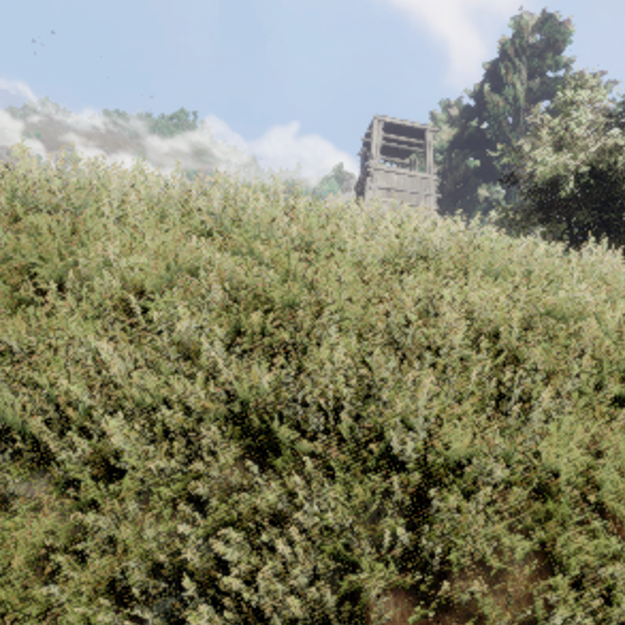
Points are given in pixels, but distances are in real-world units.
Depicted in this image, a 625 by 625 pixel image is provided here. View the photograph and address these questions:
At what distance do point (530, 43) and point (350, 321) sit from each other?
38882 millimetres

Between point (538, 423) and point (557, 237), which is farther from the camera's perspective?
point (557, 237)

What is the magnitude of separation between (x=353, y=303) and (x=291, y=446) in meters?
0.65

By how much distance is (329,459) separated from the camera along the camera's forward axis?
6.77ft

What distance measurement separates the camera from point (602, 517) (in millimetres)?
1817

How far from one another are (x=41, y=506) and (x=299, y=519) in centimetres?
85

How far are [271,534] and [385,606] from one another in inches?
14.4

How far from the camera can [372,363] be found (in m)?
2.09

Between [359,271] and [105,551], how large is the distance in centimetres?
153

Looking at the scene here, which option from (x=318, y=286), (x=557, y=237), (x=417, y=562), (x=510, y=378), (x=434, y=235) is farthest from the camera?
(x=557, y=237)

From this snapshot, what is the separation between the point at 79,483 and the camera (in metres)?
2.16

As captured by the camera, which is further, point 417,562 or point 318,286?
point 318,286

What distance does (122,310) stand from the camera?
8.57 ft

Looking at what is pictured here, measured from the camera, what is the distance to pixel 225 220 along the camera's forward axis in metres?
3.07

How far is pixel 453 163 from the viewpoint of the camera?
147ft

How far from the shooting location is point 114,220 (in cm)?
327

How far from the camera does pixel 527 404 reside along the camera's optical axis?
2031 mm

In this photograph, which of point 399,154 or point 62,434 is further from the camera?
point 399,154

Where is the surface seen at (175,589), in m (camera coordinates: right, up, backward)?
(-0.39, -0.78, -1.88)

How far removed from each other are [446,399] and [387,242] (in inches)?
40.1

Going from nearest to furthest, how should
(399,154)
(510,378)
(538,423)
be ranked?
(538,423)
(510,378)
(399,154)

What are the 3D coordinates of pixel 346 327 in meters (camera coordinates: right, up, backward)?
(0.13, -0.06, -2.40)

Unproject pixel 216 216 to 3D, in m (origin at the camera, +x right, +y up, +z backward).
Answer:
(-0.40, 0.39, -3.28)
